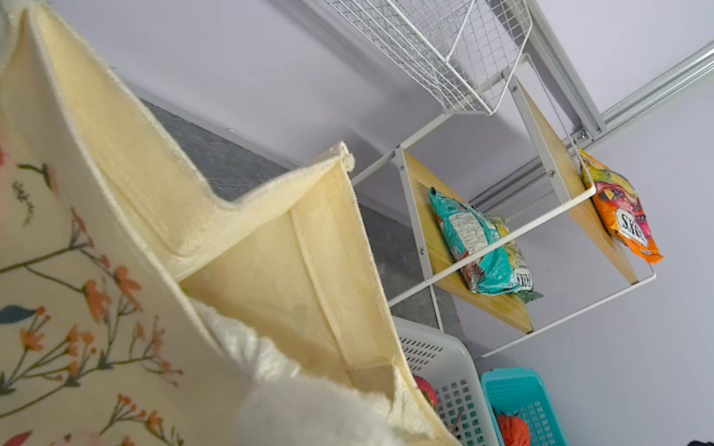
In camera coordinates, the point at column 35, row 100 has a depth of 0.154 meters.
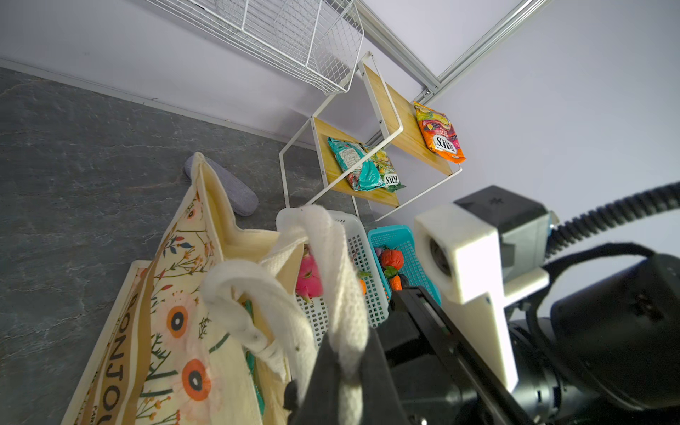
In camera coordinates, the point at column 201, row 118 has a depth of 0.579 meters.
